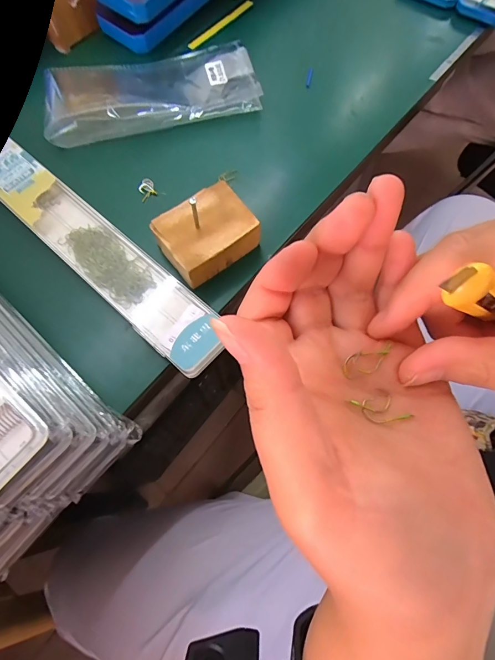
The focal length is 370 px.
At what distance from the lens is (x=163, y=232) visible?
0.338 metres

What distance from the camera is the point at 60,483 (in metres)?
0.236

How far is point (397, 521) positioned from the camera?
0.310 feet

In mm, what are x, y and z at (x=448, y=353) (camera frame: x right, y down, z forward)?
(69, 8, 127)

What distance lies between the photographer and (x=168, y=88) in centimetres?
43.5

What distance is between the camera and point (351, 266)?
0.459ft

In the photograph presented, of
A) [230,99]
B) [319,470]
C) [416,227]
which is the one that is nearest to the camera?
[319,470]

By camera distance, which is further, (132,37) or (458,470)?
(132,37)

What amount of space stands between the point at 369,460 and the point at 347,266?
0.230ft

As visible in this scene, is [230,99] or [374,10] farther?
[374,10]

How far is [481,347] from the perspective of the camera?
128 mm

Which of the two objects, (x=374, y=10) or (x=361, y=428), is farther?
(x=374, y=10)

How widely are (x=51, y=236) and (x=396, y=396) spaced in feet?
1.183

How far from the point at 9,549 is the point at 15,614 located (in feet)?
1.302

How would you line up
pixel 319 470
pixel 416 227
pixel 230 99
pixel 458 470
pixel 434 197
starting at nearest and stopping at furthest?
pixel 319 470 < pixel 458 470 < pixel 230 99 < pixel 416 227 < pixel 434 197

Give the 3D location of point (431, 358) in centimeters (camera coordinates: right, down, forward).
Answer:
(6.4, 1.0, 12.8)

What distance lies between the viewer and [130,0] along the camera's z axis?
1.405 feet

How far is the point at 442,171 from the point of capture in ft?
3.392

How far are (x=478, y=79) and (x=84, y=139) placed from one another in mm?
710

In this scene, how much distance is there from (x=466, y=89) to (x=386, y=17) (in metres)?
0.266

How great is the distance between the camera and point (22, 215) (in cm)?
36.6

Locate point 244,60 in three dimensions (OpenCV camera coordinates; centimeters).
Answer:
(-0.4, -32.9, 45.0)

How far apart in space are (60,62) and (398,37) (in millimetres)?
478
